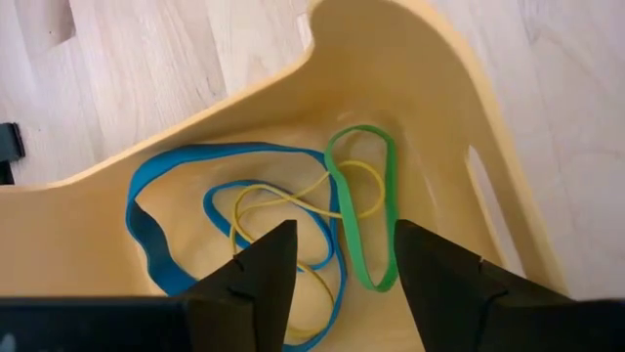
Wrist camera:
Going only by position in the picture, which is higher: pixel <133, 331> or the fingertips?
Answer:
the fingertips
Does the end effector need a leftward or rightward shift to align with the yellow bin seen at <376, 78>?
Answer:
right
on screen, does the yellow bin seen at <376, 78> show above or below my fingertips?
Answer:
above
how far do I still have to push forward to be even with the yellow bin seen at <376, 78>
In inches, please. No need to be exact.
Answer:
1 inch
